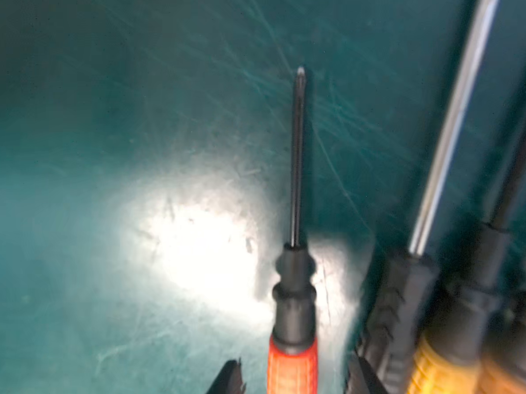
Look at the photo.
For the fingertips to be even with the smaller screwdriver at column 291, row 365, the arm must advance 0.5 centimetres.
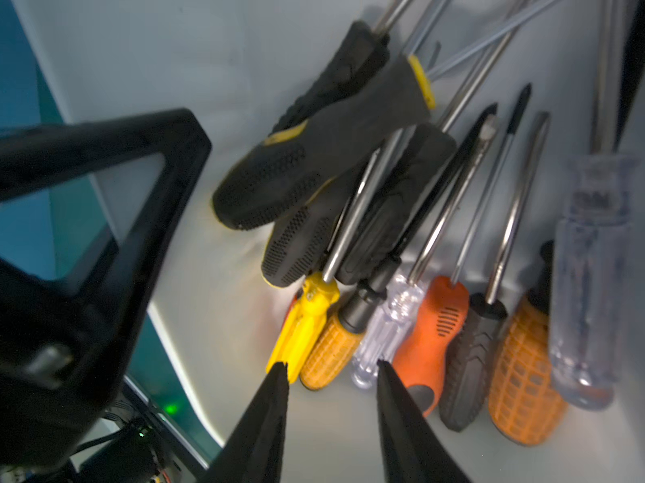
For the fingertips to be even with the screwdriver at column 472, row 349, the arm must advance 2.4 centimetres.
